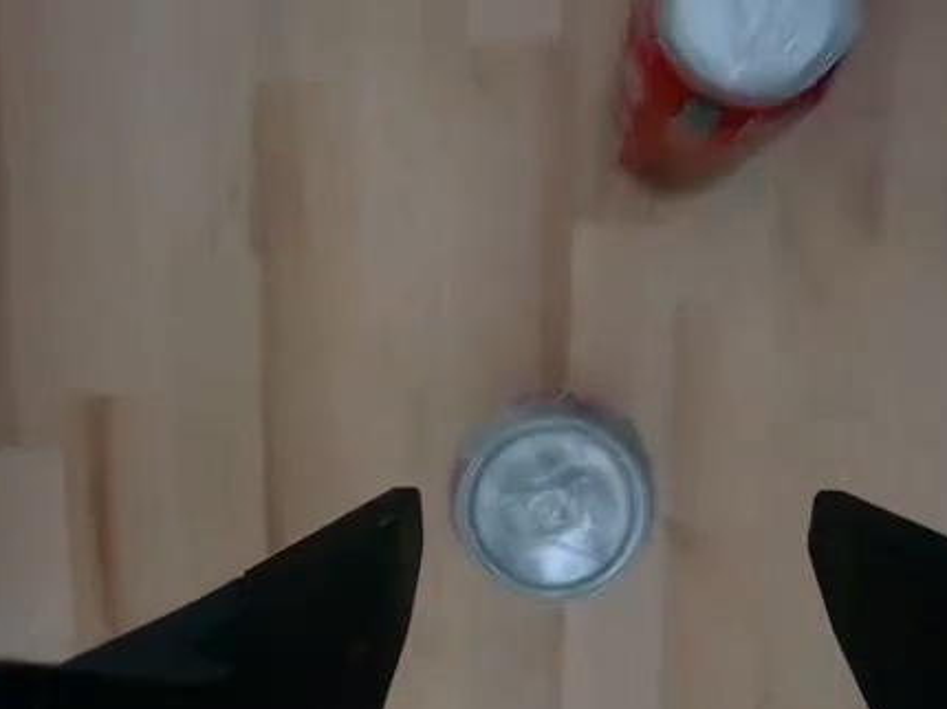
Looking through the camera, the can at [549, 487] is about 8 inches away.
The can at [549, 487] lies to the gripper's left.
